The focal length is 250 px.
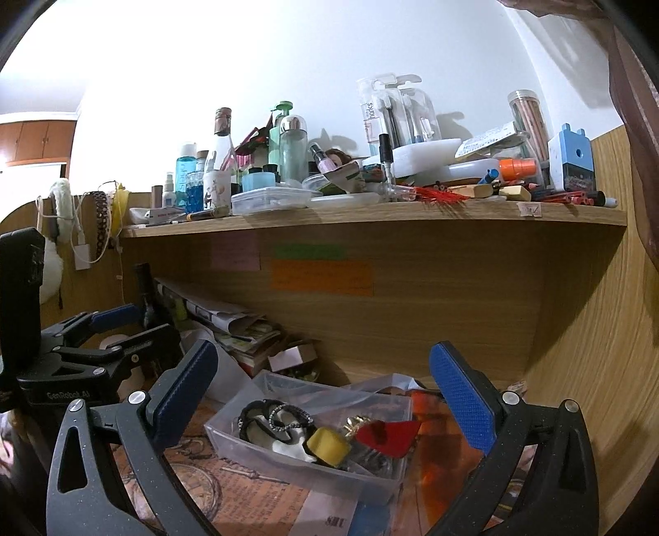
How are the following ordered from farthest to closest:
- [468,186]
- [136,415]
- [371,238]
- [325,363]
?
[325,363] → [371,238] → [468,186] → [136,415]

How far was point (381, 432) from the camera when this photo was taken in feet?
0.86

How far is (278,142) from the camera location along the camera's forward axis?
0.37m

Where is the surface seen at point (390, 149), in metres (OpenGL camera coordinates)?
(0.059, 0.110, -0.200)

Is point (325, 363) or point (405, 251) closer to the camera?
point (405, 251)

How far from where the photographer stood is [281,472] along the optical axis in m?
0.25

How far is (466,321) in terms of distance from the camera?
385mm

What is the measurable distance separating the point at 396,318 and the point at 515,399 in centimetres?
38.3

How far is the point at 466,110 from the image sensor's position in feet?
1.06

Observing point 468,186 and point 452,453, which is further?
point 452,453

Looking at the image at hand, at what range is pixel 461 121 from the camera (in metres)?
0.34

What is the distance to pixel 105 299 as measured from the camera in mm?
375

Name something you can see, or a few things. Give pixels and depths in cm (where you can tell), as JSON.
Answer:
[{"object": "hair bands", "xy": [273, 417]}, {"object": "bin", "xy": [231, 443], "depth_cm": 25.9}]

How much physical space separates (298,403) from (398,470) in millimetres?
245

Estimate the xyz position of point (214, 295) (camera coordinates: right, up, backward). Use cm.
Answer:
(-26.7, -5.5, -58.0)

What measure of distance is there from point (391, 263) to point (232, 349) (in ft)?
1.08

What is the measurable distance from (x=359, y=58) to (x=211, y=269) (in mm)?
587

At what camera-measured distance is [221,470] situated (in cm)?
26.4
